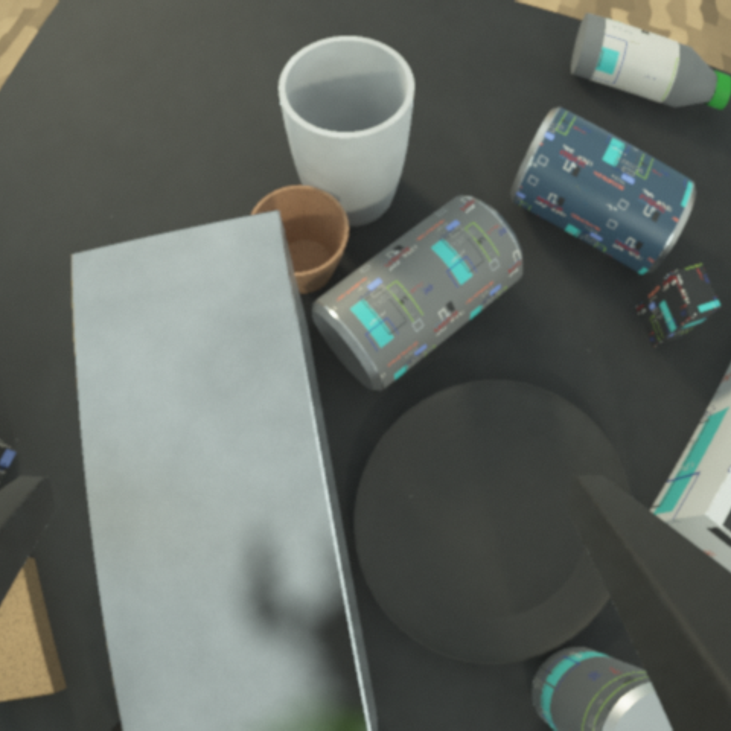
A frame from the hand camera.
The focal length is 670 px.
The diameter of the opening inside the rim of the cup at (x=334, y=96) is 0.07 meters.
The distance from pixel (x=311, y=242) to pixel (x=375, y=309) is 0.10 meters.
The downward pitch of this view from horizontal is 74°.
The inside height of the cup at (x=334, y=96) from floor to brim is 0.11 meters.
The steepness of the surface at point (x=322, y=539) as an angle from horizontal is 0°.
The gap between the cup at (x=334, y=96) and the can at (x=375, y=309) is 0.03 meters.
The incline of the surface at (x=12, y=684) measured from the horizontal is 0°.
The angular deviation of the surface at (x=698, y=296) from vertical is 90°.
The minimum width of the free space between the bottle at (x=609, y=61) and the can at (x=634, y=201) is 0.07 meters.
